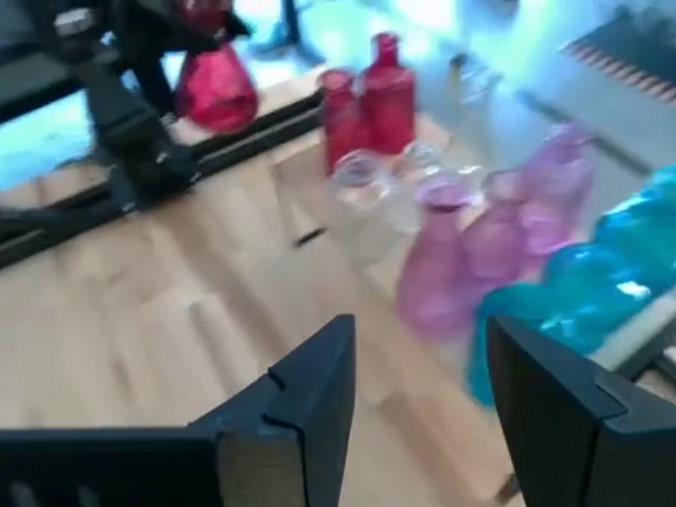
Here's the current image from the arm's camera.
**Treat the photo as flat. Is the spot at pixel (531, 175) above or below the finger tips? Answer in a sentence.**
The spot at pixel (531, 175) appears above the finger tips in the photo.

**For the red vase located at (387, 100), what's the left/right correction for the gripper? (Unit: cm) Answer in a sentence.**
The off-center distance of the red vase located at (387, 100) from the gripper centerline is 0.3 cm to the left.

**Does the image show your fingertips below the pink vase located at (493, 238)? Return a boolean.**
True.

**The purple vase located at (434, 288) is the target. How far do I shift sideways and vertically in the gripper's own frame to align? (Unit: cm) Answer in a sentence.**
The sideways and vertical offset from the gripper's axis to the purple vase located at (434, 288) is 3.0 cm to the right and 9.1 cm down.

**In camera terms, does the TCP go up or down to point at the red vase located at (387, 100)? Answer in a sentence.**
Seen from the hand camera, aiming at the red vase located at (387, 100) calls for a shift up.

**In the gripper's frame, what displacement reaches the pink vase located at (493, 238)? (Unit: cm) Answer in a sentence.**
The TCP reaches the pink vase located at (493, 238) after a tool-frame translation of 7.8 cm to the right, 6.0 cm down and 24.7 cm forward.

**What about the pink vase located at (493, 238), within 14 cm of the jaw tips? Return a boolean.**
False

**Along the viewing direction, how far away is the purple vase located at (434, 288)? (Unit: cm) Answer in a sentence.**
The purple vase located at (434, 288) has a depth from the camera of 34.9 cm.

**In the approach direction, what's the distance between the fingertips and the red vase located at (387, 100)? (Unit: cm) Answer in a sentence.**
Measured along the approach axis, the fingertips are short of the red vase located at (387, 100) by 40.7 cm.

